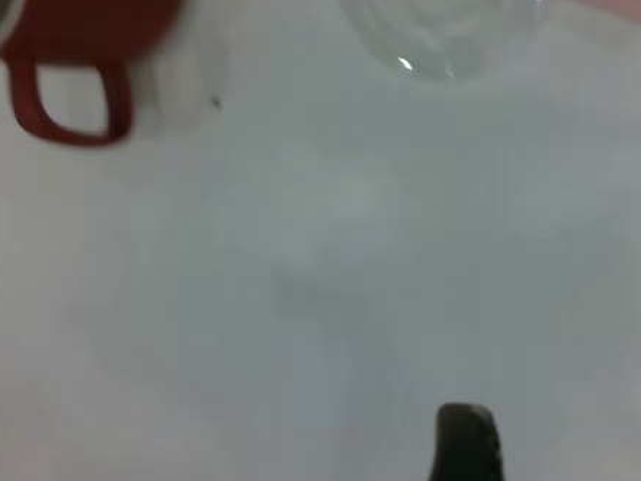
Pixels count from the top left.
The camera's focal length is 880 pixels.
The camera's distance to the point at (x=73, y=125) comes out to 0.460 meters.
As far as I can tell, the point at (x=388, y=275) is 0.377 meters from the camera.
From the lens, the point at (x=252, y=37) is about 0.388 meters away.
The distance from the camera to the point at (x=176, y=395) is 0.458 meters.
